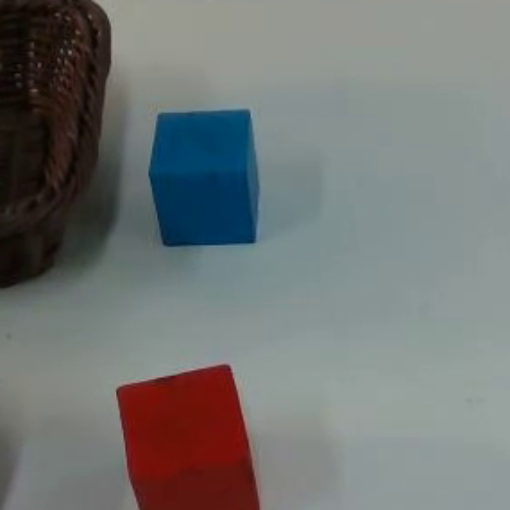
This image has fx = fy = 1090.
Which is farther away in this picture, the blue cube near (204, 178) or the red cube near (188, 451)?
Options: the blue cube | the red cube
the blue cube

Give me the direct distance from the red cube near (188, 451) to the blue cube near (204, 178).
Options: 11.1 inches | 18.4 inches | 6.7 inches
6.7 inches

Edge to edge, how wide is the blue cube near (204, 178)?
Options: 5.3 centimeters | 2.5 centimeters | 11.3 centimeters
5.3 centimeters

